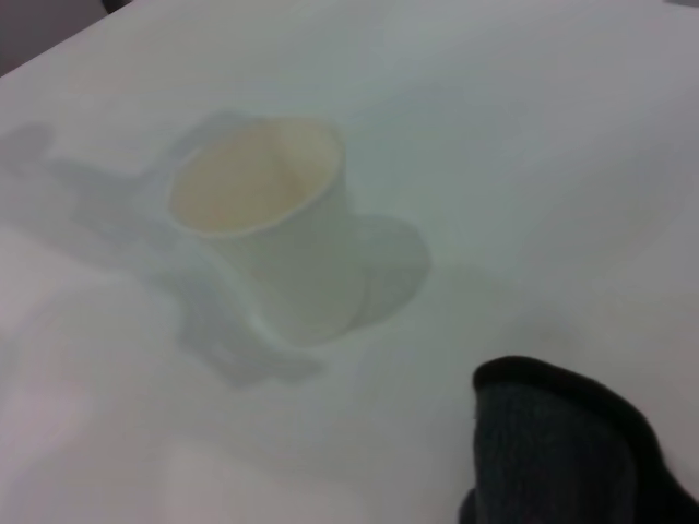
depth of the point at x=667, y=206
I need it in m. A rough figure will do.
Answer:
Around 0.31 m.
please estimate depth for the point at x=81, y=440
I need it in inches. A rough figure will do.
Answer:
Around 12 in.
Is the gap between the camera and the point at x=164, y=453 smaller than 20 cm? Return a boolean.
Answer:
False
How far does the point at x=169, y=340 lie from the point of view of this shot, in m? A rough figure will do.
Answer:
Around 0.33 m.
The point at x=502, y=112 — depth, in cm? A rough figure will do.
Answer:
Around 38 cm.
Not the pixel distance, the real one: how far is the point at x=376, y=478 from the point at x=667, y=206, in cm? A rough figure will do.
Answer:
Around 18 cm.
